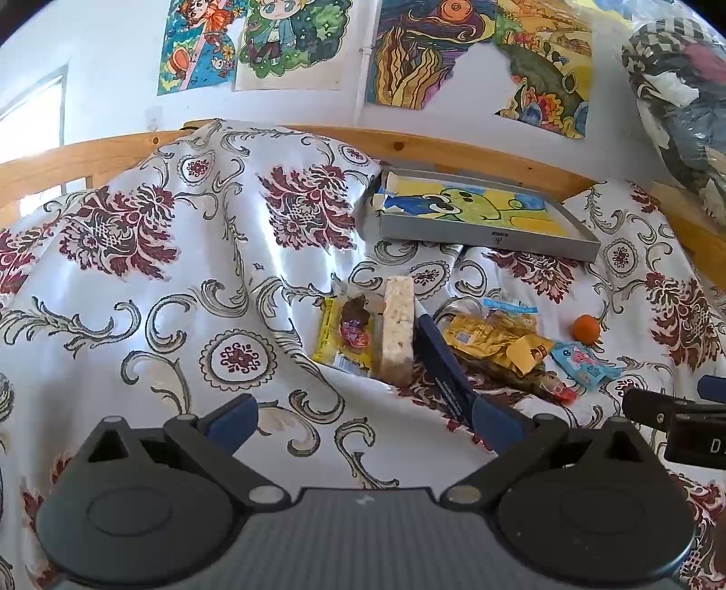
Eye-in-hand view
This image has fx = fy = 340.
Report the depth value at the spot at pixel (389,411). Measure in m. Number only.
0.227

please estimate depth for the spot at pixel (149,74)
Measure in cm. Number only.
57.9

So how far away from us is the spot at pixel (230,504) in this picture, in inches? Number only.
2.1

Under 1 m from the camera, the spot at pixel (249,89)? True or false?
True

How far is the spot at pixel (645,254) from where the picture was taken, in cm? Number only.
37.9

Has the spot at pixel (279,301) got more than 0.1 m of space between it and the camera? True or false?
True

